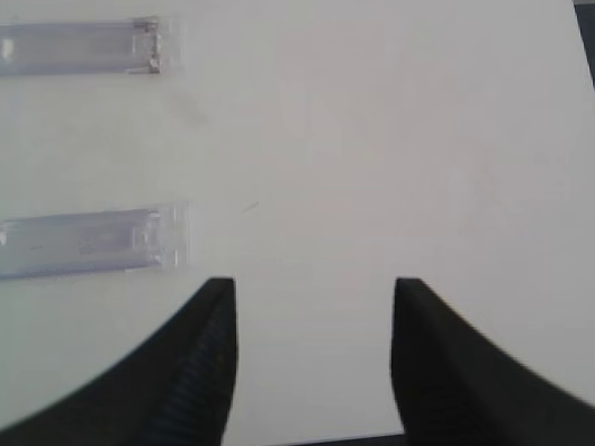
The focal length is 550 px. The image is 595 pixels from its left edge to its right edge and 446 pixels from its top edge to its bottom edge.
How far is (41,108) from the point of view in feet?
1.091

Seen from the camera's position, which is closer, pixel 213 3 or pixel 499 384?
pixel 499 384

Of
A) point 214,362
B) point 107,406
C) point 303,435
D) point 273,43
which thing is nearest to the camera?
point 107,406

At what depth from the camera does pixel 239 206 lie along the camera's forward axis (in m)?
0.327

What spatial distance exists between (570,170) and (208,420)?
12.80 inches

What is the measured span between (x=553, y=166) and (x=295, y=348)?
20.2 centimetres

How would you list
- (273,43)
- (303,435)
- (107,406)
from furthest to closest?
(273,43) → (303,435) → (107,406)

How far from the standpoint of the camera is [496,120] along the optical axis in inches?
14.00

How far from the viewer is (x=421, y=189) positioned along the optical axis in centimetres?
33.9

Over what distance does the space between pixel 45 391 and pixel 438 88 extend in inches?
11.45

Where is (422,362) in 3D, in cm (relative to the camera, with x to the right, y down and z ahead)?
(2.1, 2.4, 9.5)

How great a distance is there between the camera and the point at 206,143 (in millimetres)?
336

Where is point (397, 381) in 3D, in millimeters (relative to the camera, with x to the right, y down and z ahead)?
(21, 33, 115)

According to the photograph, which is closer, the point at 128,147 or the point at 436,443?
the point at 436,443

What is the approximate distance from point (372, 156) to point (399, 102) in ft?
0.141

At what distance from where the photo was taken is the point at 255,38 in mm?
357

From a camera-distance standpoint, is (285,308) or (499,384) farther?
(285,308)

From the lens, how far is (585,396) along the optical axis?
316 millimetres

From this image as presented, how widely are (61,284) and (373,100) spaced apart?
216 mm

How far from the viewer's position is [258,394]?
30.0 cm

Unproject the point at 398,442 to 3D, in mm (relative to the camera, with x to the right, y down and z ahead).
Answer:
(55, 119, 303)

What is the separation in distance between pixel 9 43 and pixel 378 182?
0.793ft

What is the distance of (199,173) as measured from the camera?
1.083 feet
